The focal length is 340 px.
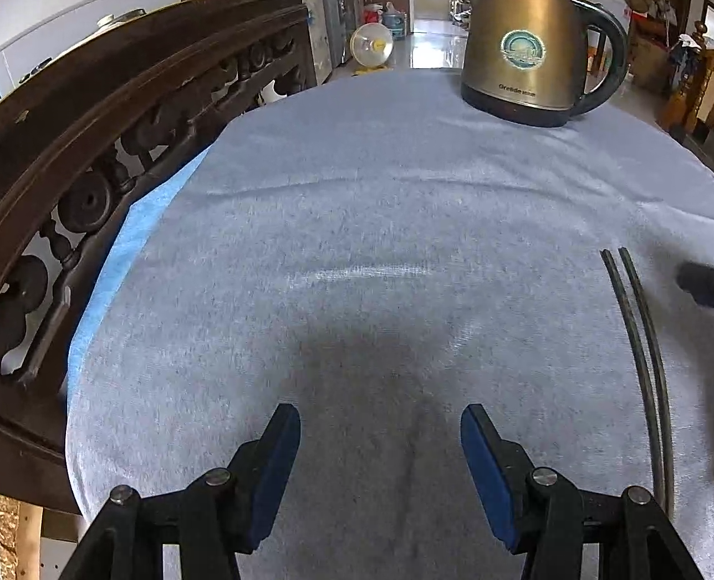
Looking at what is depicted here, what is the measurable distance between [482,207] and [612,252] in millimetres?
114

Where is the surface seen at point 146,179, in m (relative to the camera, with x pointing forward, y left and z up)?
(0.318, 0.238, 0.130)

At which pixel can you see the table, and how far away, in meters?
[378,232], 0.241 meters

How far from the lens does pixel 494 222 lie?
239mm

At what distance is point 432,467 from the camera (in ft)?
0.473

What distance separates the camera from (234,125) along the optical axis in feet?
1.312

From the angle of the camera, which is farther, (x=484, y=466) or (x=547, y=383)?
(x=547, y=383)

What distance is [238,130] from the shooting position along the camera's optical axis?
385mm

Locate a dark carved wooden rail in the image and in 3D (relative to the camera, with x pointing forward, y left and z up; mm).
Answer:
[101,177], at (252, 252, 118)

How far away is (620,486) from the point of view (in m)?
0.118

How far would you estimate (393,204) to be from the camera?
10.19 inches

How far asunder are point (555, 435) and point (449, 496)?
6.6cm

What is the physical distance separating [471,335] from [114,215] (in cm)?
34.4

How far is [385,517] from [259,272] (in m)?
0.172

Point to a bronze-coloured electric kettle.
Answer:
[531, 46]

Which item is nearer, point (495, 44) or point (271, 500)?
point (271, 500)

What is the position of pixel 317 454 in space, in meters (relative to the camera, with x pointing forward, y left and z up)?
(0.153, 0.021, -0.081)

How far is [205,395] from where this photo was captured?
6.98 inches

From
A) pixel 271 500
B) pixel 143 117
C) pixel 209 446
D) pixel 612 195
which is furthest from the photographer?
pixel 143 117

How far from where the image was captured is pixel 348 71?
2243mm
